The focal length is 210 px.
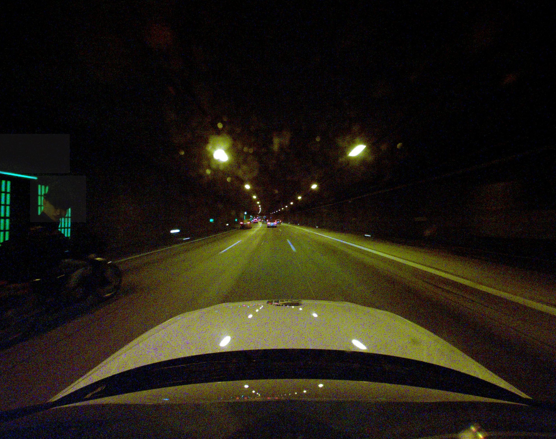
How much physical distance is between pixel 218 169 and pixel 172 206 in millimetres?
4478

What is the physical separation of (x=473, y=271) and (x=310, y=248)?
6.22 m

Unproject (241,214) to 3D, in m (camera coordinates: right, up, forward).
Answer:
(-9.62, 1.35, 56.36)

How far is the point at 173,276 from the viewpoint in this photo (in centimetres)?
584

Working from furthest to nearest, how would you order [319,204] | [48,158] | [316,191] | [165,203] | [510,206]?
[319,204]
[316,191]
[165,203]
[510,206]
[48,158]

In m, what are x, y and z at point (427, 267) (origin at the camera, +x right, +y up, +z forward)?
(4.48, -1.41, 6.40)

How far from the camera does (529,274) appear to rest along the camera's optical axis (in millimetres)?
5423

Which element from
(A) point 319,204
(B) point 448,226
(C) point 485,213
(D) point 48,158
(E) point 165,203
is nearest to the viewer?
(D) point 48,158

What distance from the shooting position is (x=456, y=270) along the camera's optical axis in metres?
5.97

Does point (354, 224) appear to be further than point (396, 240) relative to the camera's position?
Yes

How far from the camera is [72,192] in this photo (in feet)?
27.1

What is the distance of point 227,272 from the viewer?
625cm

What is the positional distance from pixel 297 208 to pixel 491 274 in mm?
59155

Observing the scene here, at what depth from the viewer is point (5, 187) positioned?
6.28m

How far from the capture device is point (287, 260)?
26.0 feet

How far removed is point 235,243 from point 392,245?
9070 millimetres

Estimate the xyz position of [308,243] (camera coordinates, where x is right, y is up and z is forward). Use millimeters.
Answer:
(1897, -1452, 13340)

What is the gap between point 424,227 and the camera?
11.9 meters

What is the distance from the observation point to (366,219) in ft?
64.2

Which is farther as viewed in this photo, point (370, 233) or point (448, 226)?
point (370, 233)

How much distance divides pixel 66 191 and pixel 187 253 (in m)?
4.87

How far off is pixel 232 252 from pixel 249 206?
54.7 meters

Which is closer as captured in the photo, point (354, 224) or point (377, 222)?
point (377, 222)
